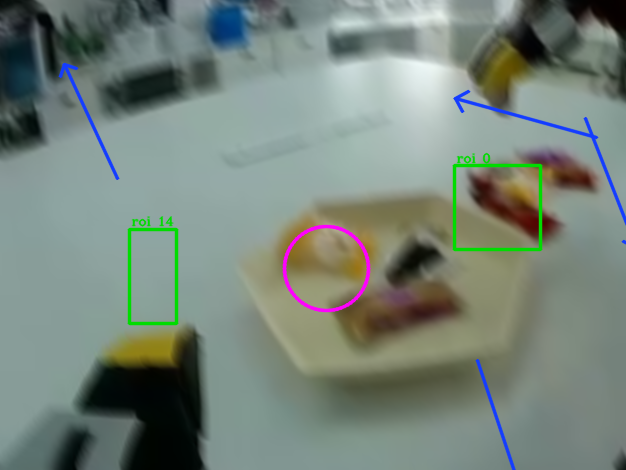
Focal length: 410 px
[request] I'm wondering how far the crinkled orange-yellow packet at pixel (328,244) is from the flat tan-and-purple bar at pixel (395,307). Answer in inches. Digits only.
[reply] 3.6
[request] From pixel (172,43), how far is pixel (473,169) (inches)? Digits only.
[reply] 91.7
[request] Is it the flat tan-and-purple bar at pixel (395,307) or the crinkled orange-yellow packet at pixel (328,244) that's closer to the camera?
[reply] flat tan-and-purple bar
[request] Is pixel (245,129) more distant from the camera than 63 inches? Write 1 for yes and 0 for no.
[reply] 0
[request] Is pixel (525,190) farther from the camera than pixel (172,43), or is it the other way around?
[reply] pixel (172,43)
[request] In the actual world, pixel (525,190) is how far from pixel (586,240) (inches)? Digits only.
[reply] 3.7
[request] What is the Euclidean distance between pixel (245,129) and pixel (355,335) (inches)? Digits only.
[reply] 21.6
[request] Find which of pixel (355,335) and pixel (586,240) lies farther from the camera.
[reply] pixel (586,240)
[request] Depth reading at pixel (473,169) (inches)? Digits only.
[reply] 18.4
